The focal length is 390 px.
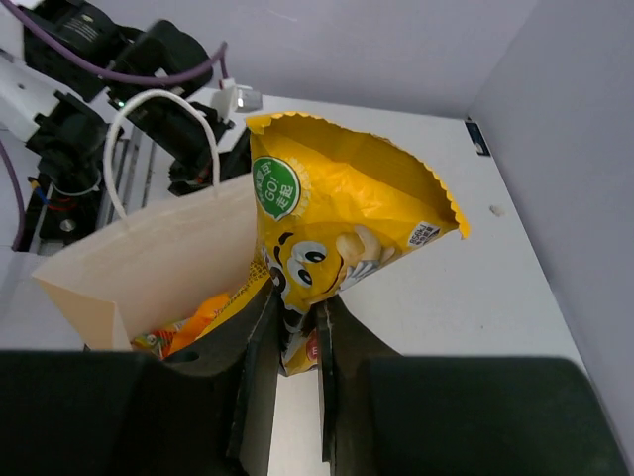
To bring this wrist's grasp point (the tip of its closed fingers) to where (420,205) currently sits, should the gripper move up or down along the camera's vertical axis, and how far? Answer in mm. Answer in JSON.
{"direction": "up", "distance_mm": 26}

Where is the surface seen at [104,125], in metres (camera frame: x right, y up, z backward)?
(-0.292, 0.162, -0.526)

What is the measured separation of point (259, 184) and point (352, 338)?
47 millimetres

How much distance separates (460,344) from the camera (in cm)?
59.7

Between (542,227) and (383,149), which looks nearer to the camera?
(383,149)

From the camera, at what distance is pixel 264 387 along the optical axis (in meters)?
0.09

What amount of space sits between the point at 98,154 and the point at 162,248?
0.37 meters

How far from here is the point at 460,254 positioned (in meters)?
0.69

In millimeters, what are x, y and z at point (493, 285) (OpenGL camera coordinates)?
(307, -72, -673)

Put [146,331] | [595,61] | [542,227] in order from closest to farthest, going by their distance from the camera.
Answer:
[146,331]
[595,61]
[542,227]

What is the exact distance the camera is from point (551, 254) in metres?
0.71

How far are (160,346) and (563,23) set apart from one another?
0.84 m

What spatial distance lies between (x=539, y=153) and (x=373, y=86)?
14.61 inches

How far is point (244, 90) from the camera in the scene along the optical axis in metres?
0.51

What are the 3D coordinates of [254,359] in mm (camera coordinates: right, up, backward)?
(-12, -23, -76)

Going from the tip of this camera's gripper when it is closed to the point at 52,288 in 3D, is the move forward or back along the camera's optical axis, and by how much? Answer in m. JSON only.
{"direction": "forward", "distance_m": 0.101}

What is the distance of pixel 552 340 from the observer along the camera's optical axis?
638 millimetres

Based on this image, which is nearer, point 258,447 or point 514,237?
point 258,447

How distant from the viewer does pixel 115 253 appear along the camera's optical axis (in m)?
0.30

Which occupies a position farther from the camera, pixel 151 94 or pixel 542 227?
pixel 542 227

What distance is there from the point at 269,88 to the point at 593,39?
600 mm

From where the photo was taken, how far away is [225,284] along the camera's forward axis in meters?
0.42

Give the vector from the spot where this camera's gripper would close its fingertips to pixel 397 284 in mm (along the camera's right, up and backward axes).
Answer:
(137, -49, -482)

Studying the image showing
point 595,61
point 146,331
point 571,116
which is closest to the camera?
point 146,331

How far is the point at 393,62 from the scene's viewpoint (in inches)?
32.35

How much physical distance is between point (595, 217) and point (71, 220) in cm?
81.6

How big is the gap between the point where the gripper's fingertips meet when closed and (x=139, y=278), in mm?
239
